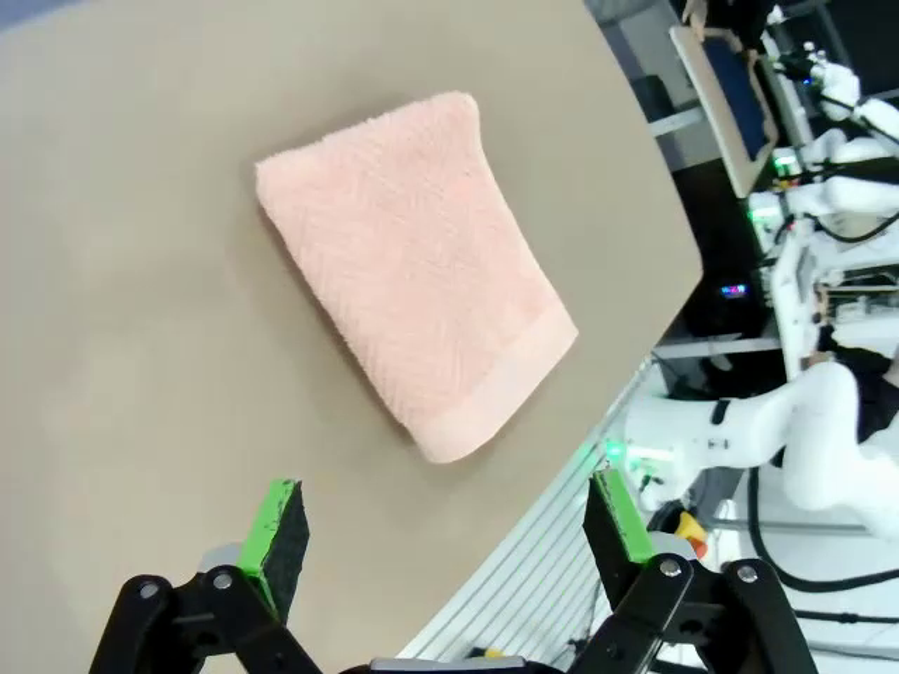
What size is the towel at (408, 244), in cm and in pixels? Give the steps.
Physical size: about 24.9 cm
Edge pixels: (355, 125), (494, 435)
Size in the image = sqrt((494 - 355)^2 + (435 - 125)^2) = 340 px
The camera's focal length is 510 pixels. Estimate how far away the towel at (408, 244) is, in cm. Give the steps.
Depth = focal length * physical size / size in the image = 510 * 24.9 / 340 = 37.4 cm
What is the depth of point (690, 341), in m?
2.132
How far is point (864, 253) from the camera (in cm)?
206.0
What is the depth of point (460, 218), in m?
0.394
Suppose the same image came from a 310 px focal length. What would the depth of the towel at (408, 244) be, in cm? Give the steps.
Depth = focal length * physical size / size in the image = 310 * 24.9 / 340 = 22.7 cm
